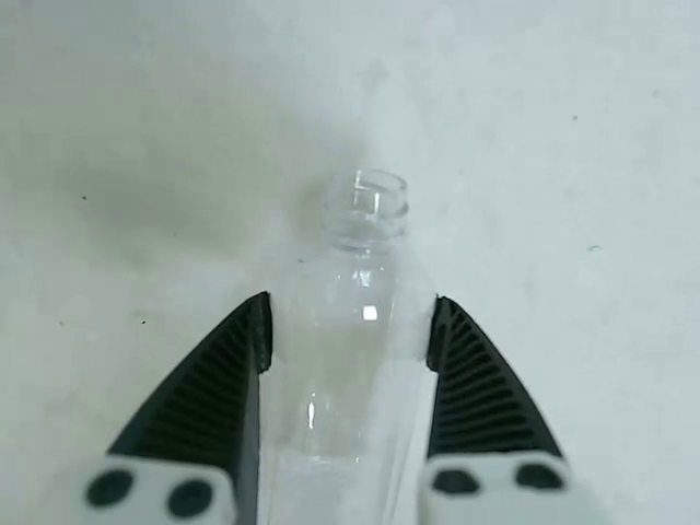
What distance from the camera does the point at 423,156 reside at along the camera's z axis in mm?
127

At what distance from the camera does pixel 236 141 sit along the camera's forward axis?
128 millimetres

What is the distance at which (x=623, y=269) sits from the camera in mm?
138

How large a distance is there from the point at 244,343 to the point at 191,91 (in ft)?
0.21

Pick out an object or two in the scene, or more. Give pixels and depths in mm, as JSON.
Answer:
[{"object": "uncapped bottle", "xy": [362, 273], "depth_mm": 136}]

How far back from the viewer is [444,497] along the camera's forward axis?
0.234 ft

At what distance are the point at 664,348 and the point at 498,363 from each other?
74 mm

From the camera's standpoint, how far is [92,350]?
0.16 metres

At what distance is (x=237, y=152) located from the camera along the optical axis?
0.423 feet

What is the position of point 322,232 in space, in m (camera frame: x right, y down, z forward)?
(-0.010, -0.008, 0.136)

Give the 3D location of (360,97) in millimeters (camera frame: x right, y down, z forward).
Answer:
(0, -41, 122)

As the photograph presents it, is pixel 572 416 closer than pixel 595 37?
No

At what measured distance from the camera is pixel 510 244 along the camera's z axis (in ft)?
0.45

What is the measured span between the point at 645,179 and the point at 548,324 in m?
0.05

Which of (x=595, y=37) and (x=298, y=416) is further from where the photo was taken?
(x=298, y=416)

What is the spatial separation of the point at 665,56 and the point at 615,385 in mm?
95

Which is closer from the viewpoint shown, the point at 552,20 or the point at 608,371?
the point at 552,20

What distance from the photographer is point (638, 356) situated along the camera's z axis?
149mm
